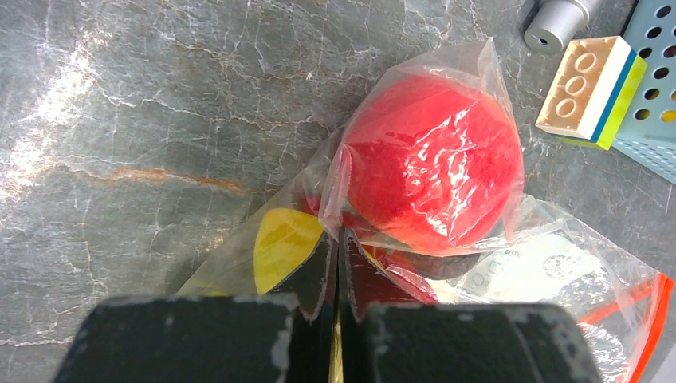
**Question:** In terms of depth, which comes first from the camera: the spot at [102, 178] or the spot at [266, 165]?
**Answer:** the spot at [102, 178]

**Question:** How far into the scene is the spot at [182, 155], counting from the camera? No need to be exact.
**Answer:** about 0.15 meters

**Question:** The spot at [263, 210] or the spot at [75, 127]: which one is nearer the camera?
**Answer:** the spot at [75, 127]

